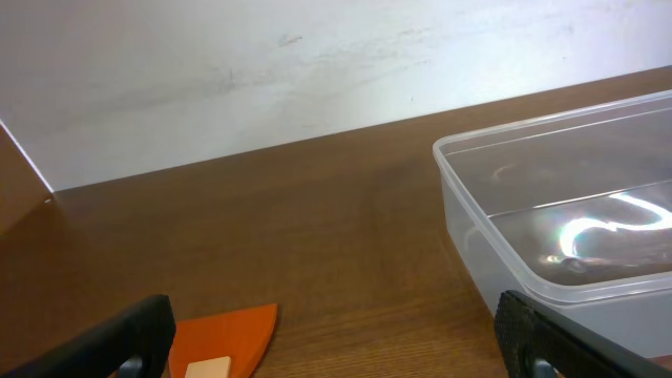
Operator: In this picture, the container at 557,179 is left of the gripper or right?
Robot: Right.
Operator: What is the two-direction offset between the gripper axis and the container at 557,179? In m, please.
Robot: Right 0.218 m / down 0.066 m.
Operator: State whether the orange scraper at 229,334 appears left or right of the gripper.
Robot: Left.
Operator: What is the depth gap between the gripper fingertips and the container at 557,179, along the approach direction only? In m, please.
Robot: 0.236 m.
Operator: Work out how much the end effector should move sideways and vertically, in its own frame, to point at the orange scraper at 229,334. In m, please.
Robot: Left 0.091 m / down 0.163 m.
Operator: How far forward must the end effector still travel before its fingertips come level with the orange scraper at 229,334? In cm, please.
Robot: 13.2 cm.
